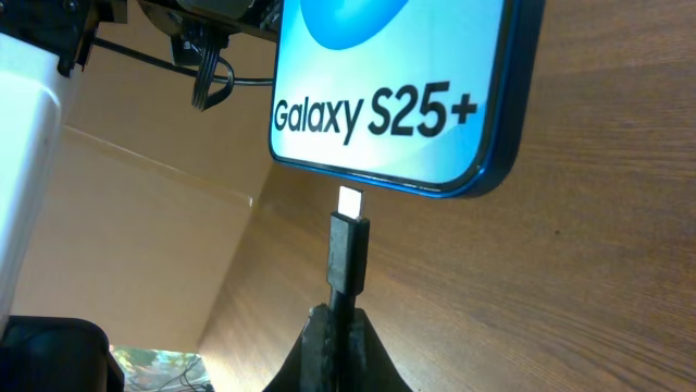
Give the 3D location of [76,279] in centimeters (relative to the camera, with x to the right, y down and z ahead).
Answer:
(-56.4, 17.7, 73.4)

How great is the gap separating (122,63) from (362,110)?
32.21 inches

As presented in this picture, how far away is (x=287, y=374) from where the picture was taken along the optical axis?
59mm

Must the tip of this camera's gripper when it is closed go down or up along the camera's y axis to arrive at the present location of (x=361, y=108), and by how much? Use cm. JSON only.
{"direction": "up", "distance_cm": 5.2}

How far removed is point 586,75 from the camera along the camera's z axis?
1.167 feet

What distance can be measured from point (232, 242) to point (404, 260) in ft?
1.786

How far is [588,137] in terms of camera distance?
0.333m

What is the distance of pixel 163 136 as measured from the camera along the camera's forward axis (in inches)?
29.89

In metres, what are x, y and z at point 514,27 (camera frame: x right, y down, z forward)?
(0.024, -0.024, 0.050)

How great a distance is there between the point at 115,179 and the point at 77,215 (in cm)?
10.2

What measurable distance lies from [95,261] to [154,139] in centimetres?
28.8

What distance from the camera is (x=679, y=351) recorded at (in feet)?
0.780

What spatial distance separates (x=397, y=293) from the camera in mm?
442

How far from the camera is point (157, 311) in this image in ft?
2.675

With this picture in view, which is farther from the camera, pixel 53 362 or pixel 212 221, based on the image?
pixel 212 221

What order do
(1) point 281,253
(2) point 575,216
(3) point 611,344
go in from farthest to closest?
(1) point 281,253 > (2) point 575,216 > (3) point 611,344

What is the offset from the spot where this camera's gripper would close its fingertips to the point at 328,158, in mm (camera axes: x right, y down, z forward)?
(-3, -43, -18)

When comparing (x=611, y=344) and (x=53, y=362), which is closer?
(x=53, y=362)

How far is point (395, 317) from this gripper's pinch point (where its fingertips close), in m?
0.361

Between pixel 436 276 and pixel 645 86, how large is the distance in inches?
10.52

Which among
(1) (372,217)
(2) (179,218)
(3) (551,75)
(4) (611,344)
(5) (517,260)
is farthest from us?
(2) (179,218)

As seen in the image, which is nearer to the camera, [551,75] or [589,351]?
[589,351]

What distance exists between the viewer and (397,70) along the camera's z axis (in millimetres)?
63

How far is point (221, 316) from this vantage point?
81.0 cm

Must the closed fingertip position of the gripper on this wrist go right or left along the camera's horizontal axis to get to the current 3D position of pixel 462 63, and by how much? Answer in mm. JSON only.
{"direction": "right", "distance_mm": 18}

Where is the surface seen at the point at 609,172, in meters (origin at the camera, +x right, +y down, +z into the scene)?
(0.233, -0.020, 0.308)

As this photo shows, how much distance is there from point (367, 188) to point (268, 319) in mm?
309
